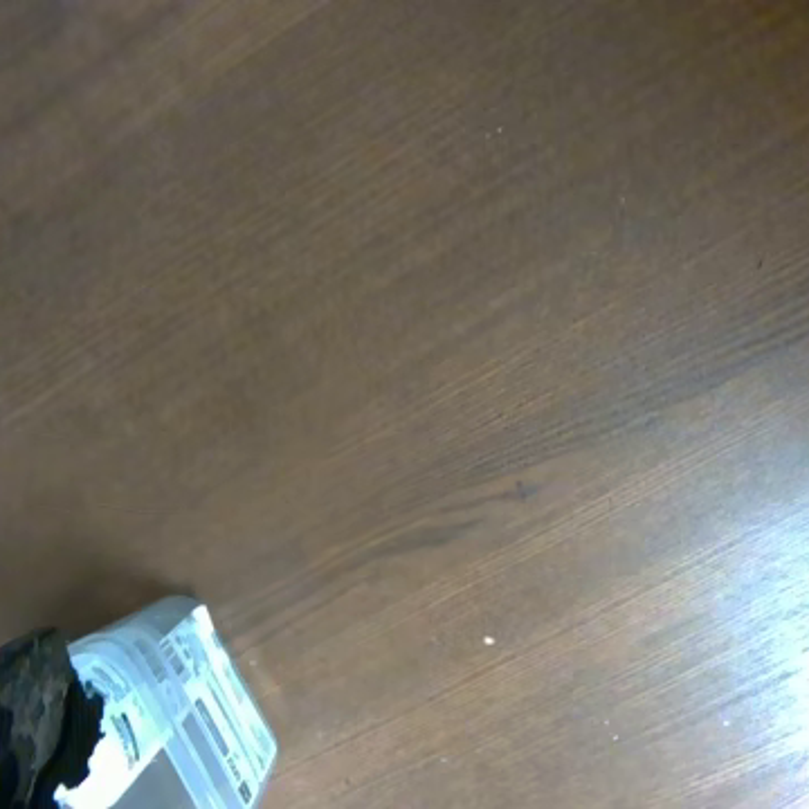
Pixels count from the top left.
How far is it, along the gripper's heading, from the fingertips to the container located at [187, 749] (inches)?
Roughly 6.1 in.

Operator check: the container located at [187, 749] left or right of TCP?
My answer: left.

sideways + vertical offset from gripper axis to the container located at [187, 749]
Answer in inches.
It's 4.1 in left and 7.9 in down in the gripper's frame.

